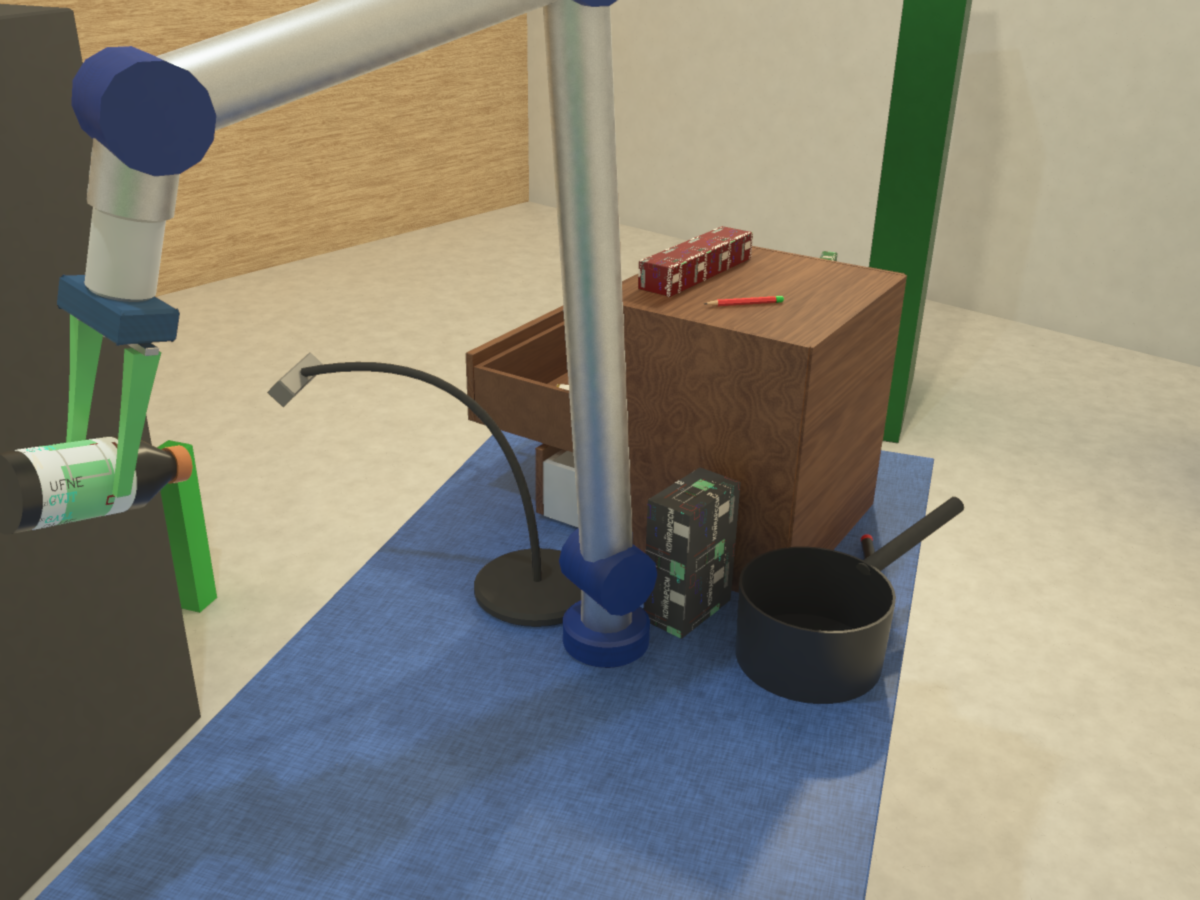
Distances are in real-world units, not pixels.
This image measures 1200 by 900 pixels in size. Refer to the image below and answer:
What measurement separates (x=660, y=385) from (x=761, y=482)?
166 millimetres

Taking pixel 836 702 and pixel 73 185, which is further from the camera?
pixel 73 185

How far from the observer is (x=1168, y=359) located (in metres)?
4.16

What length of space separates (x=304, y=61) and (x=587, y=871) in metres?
0.71

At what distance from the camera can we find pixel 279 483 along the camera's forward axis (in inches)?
125.21

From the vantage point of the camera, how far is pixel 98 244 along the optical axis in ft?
2.59

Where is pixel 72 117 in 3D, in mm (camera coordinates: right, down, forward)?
(-805, -507, 1708)

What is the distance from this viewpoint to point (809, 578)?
52.06 inches

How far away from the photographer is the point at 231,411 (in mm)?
3605

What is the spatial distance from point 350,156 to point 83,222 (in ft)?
11.43

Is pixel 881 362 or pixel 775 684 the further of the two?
pixel 881 362

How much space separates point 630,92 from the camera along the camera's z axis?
5380mm

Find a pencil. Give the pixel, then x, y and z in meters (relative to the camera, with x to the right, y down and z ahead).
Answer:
[747, 301], at (0.175, -0.176, 1.328)

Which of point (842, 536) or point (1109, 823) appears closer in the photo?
point (842, 536)

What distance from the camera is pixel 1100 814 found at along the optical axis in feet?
6.86

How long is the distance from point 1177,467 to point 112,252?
332.2cm

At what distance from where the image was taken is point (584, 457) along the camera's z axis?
115.0cm

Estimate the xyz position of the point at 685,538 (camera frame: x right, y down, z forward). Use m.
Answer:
(0.095, 0.098, 1.242)

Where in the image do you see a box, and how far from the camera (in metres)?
[694, 261], 1.375 metres
